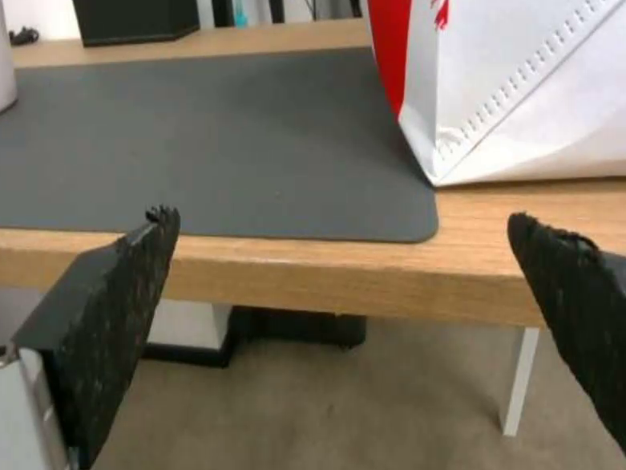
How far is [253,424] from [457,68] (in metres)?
1.009

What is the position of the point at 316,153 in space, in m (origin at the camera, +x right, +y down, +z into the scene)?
(0.002, -0.045, 0.288)

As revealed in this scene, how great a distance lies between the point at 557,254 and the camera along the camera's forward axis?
10.1 cm

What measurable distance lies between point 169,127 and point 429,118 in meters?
0.240

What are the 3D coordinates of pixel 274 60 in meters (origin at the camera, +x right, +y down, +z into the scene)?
(-0.052, -0.176, 0.520)

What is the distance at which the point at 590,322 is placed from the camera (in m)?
0.090

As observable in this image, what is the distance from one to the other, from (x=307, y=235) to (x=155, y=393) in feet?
3.714

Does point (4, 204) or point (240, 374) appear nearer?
point (4, 204)

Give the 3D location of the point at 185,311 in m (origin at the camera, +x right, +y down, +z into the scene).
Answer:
(-0.394, 0.177, 1.205)

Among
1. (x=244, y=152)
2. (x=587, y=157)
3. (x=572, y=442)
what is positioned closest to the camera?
(x=587, y=157)

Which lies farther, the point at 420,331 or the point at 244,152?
the point at 420,331

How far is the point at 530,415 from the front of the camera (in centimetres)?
103.7

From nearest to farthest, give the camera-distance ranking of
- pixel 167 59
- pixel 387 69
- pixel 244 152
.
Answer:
pixel 387 69, pixel 244 152, pixel 167 59

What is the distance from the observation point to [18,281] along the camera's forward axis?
248mm

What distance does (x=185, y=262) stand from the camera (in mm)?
214

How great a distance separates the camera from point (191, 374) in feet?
3.995

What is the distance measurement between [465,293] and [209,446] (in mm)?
1002

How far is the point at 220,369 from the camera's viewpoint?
1.224 m

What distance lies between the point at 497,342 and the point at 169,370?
103.3 centimetres

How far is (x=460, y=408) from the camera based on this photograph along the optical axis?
1.070 metres

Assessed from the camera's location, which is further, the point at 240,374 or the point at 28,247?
the point at 240,374

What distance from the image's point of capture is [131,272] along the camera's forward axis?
0.098 m

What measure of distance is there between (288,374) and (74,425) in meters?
1.155
